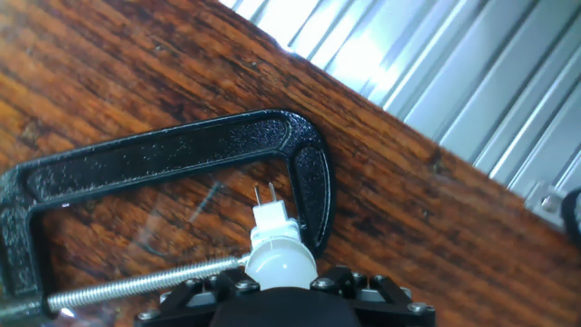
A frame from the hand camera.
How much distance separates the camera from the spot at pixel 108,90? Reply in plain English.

The depth of the spot at pixel 108,90 is 36.0 cm.

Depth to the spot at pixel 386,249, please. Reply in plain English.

The camera sees the spot at pixel 386,249 at a depth of 38.0 cm.

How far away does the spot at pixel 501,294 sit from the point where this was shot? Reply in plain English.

From the viewpoint of this photo, the spot at pixel 501,294 is 38.9 cm away.

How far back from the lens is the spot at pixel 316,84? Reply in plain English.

The depth of the spot at pixel 316,84 is 37.2 cm.

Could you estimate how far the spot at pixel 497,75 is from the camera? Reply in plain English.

The range from the camera to the spot at pixel 497,75 is 38.5 cm.

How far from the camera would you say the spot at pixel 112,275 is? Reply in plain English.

The photo places the spot at pixel 112,275 at a depth of 36.5 cm.

